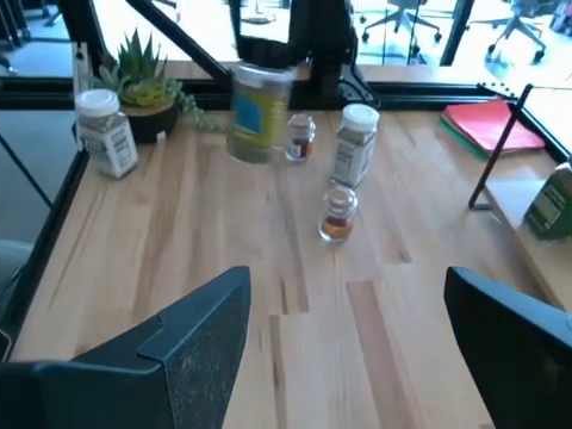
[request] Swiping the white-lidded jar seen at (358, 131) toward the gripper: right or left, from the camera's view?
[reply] left
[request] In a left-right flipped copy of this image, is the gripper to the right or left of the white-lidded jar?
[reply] right
